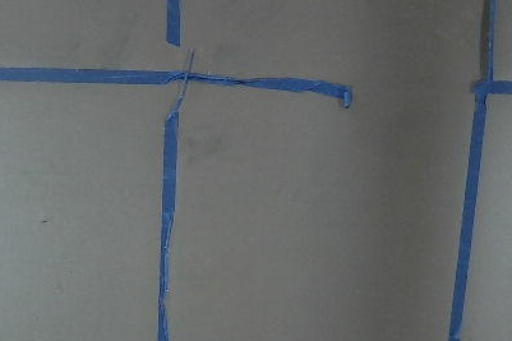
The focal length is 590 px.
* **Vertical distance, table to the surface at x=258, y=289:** 0.0 centimetres
